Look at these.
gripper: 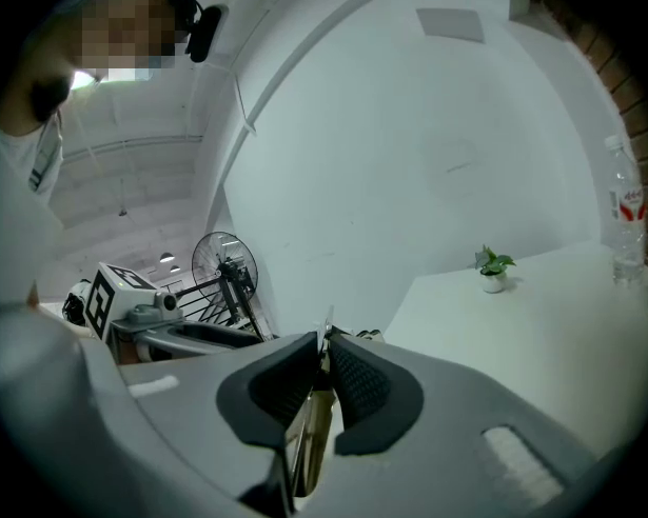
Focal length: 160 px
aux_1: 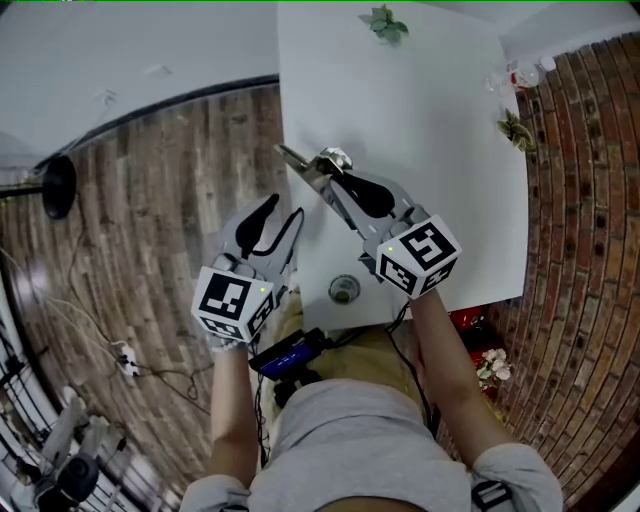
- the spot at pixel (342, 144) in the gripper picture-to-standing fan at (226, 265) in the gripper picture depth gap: 83.2 cm
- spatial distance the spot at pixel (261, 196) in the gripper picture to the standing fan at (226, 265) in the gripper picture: 79.7 cm
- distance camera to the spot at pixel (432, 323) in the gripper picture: 25.3 cm
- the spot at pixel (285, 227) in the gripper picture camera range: 105.2 cm
